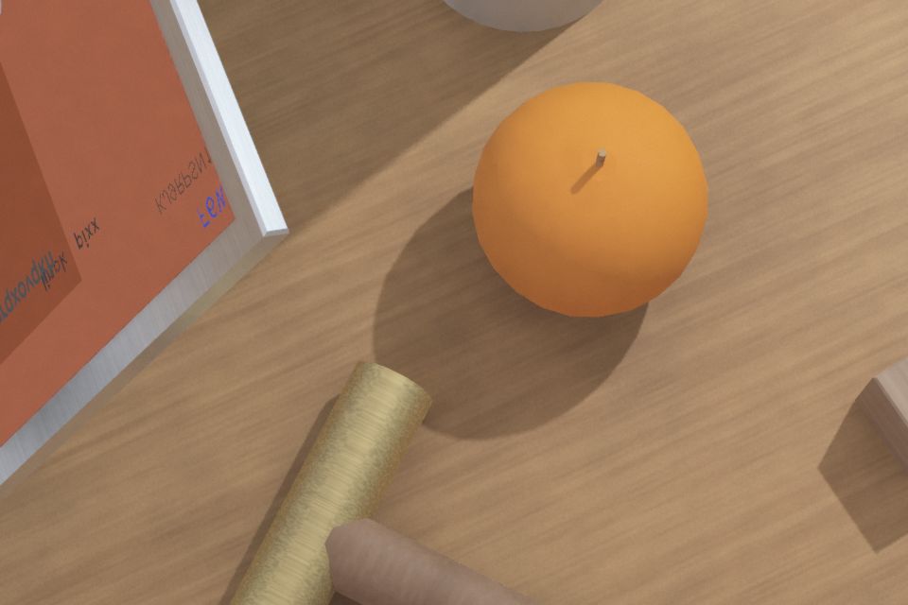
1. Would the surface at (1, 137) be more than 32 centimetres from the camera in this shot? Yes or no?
yes
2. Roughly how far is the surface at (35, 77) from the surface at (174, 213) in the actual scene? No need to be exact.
7 centimetres
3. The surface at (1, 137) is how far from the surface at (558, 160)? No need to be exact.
17 centimetres
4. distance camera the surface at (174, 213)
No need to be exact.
62 centimetres
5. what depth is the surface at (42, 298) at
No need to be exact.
68 centimetres
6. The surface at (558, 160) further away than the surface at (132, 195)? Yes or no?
yes
